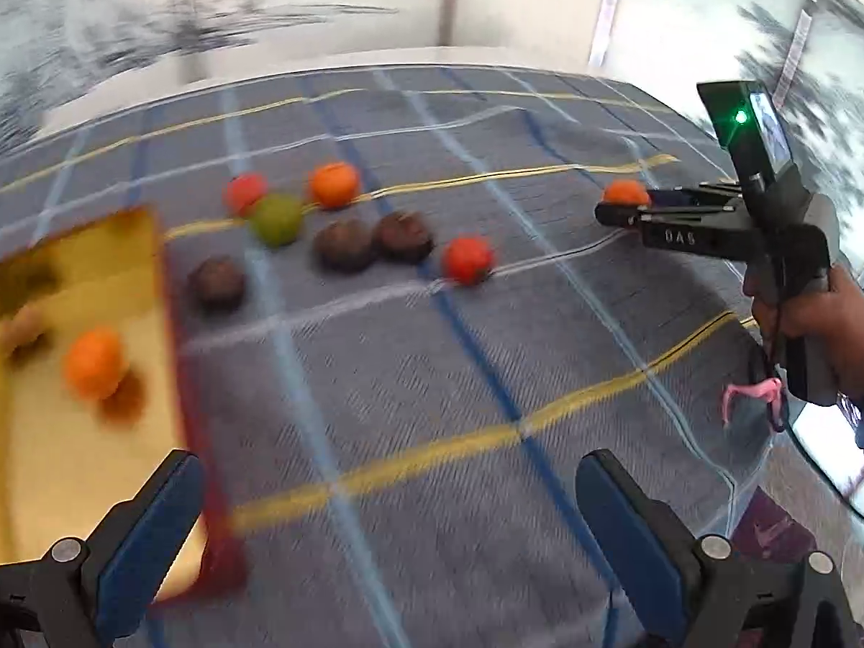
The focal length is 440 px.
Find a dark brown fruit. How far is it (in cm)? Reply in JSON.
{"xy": [403, 237], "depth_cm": 28.4}
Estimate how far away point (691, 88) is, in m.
0.788
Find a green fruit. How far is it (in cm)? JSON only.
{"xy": [276, 218], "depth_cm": 28.2}
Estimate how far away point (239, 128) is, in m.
0.423
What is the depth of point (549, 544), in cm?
18.2
